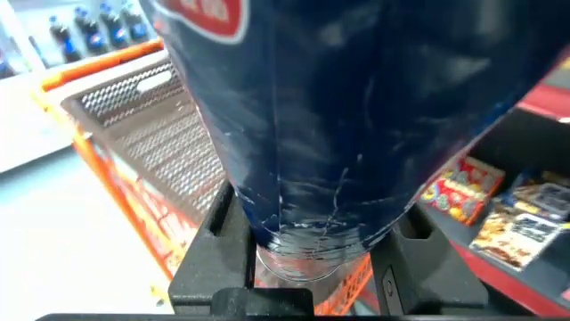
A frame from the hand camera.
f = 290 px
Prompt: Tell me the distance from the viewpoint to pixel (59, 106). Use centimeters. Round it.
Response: It's roughly 47 cm from the lens.

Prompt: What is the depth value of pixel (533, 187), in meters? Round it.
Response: The camera is 0.68 m from pixel (533, 187).

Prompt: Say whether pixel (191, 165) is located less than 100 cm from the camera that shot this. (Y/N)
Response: Y

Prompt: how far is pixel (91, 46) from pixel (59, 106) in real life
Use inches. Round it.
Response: Estimated: 48 in.

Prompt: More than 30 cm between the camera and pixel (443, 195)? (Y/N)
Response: Y

